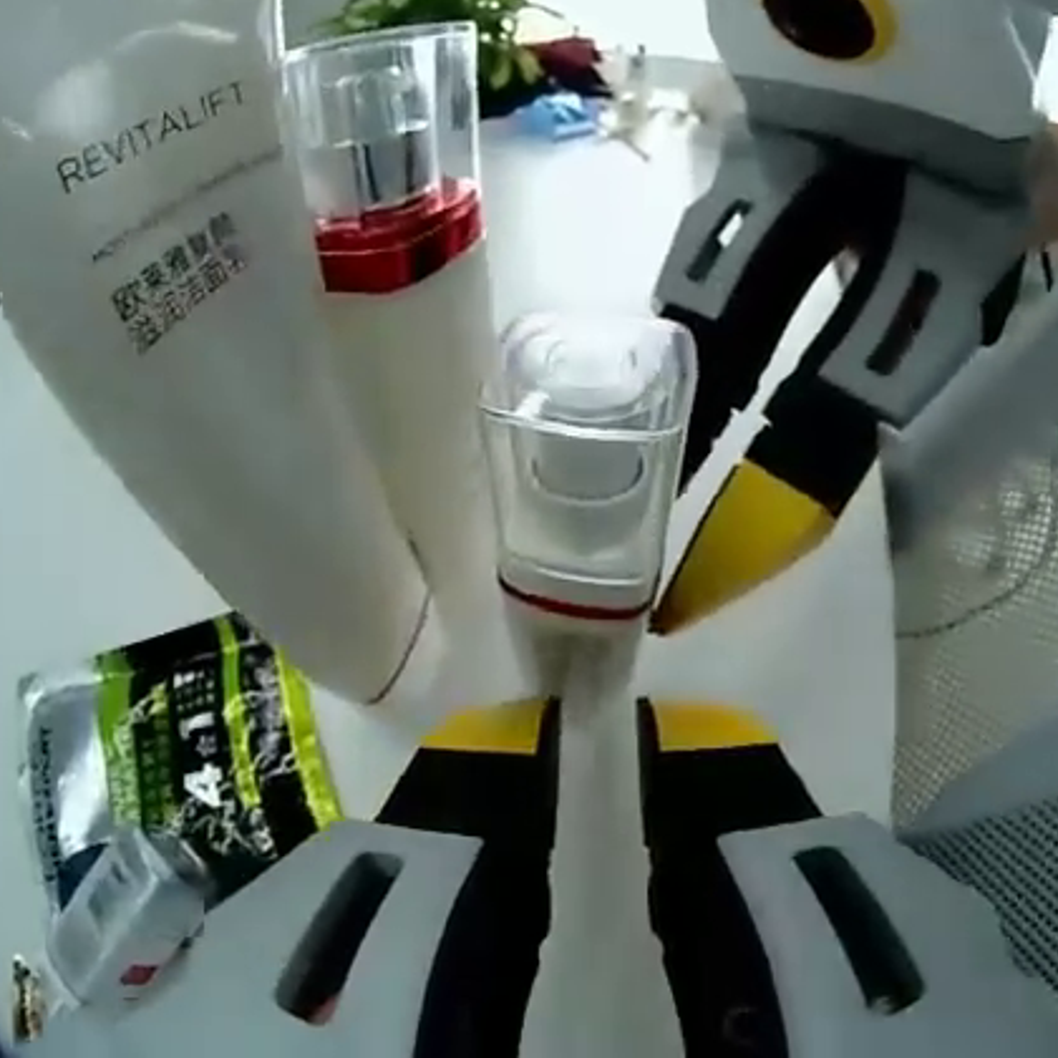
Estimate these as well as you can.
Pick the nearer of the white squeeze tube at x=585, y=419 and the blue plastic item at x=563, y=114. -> white squeeze tube
